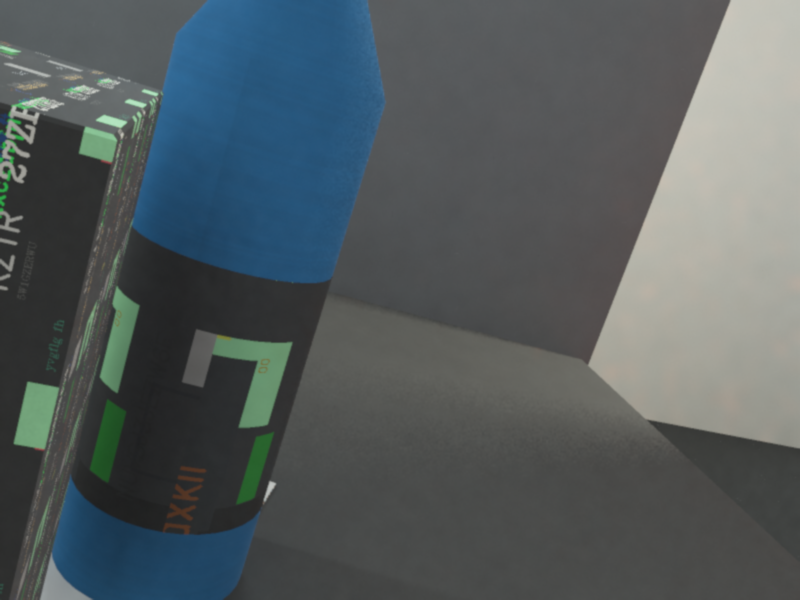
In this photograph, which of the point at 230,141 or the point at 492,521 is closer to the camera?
the point at 230,141

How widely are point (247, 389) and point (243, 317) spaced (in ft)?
0.104

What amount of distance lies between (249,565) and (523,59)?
729mm

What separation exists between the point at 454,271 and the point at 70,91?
0.843 m

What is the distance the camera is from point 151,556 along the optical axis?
13.05 inches

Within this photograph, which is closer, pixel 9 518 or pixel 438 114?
pixel 9 518

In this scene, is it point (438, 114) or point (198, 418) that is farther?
point (438, 114)

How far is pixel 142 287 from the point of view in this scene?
313mm

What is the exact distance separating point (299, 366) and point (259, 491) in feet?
0.200

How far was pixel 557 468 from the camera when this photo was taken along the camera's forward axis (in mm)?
658

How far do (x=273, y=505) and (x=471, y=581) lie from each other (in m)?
0.121

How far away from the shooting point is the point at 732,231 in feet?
11.284

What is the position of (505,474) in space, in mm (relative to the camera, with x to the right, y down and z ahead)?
(81, 134, 612)

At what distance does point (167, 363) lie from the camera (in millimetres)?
312

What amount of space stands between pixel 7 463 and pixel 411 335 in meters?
0.774

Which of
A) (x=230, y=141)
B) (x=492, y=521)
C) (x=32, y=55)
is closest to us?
(x=32, y=55)

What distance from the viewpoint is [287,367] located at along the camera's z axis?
0.334 m

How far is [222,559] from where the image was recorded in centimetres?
35.0

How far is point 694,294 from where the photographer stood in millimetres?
3482

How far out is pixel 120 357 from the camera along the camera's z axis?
32.1 centimetres

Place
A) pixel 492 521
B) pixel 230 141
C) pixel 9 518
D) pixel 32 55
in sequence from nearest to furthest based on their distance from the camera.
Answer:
1. pixel 9 518
2. pixel 32 55
3. pixel 230 141
4. pixel 492 521

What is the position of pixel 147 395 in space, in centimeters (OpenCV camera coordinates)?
(-10.0, 3.8, 31.6)

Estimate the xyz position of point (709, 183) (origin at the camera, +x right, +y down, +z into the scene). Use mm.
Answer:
(1290, -485, 3323)
